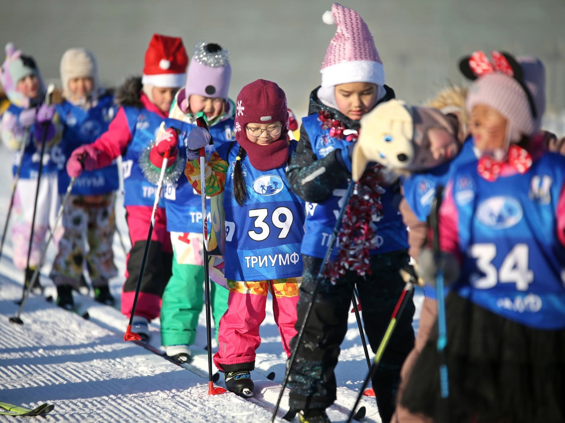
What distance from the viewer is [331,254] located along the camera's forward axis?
20.4 ft

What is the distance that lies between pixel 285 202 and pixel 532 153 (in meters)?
2.85

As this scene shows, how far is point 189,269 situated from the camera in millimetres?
9156

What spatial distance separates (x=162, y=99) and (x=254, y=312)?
12.2 ft

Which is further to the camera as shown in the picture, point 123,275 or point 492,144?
point 123,275

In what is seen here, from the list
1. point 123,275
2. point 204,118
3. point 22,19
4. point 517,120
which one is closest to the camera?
point 517,120

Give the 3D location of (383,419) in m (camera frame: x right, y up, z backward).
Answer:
(0.49, -1.01, -6.38)

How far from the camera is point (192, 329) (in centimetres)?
915

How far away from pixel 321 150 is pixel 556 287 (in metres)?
1.85

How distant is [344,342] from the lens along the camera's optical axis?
9.92m

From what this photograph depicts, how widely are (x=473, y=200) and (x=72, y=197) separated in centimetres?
838

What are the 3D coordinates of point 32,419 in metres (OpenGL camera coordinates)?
(-1.28, -1.06, -6.74)

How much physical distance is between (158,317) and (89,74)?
9.24 ft

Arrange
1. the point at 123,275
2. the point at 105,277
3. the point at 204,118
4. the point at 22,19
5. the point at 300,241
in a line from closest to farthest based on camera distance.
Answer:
the point at 300,241 → the point at 204,118 → the point at 105,277 → the point at 123,275 → the point at 22,19

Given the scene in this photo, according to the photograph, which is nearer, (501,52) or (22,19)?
(501,52)

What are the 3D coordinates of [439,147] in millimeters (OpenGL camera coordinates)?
(590, 240, -4949)

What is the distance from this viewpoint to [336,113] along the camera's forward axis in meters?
6.36

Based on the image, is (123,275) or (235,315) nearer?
(235,315)

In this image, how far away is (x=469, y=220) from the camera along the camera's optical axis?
472cm

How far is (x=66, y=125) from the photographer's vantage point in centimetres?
1302

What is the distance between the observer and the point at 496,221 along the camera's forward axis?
4637 millimetres

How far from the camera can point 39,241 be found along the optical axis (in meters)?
13.1

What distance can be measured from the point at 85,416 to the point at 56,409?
0.25 meters
